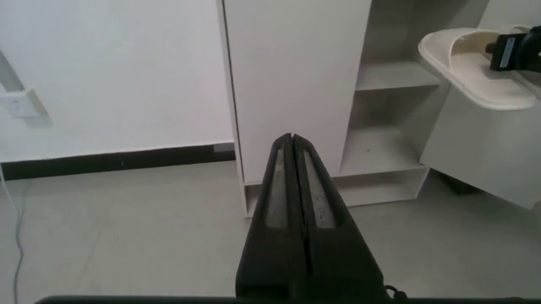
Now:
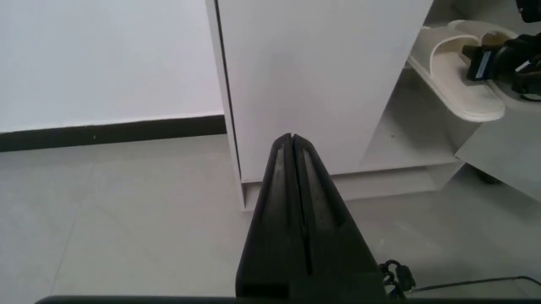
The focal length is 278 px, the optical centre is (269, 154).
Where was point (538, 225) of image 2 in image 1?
[502, 226]
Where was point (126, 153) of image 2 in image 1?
[148, 175]
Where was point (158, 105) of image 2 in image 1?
[178, 134]
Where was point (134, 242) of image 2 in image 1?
[154, 244]
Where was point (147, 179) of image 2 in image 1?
[166, 195]
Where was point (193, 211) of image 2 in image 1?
[204, 219]
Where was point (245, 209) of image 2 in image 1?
[247, 214]
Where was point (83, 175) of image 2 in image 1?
[112, 193]
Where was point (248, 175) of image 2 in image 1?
[251, 178]
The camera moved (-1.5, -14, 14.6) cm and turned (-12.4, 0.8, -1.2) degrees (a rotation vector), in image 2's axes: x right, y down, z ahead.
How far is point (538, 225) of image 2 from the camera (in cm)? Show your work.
In image 1: (502, 226)
Lens distortion: small
With the camera's turn undone = (502, 226) rotated by (12.4, -0.8, 1.2) degrees = (487, 168)
Shift in y = 168 - 225 = -57 px
Pixels from centre = 168 - 154 = 14 px
Depth = (focal length × move down - pixels from centre × move ahead) / shift = (278 × (-14) - 14 × 14.6) / (-57) = (-3892 - 204.4) / (-57) = -4096.4 / (-57) = 71.9 cm
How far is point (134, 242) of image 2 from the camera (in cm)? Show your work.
In image 1: (154, 244)
Lens distortion: small
With the camera's turn undone = (154, 244) rotated by (12.4, -0.8, 1.2) degrees = (153, 179)
Shift in y = 179 - 242 = -63 px
Pixels from centre = 179 - 154 = 25 px
Depth = (focal length × move down - pixels from centre × move ahead) / shift = (278 × (-14) - 25 × 14.6) / (-63) = (-3892 - 365) / (-63) = -4257 / (-63) = 67.6 cm
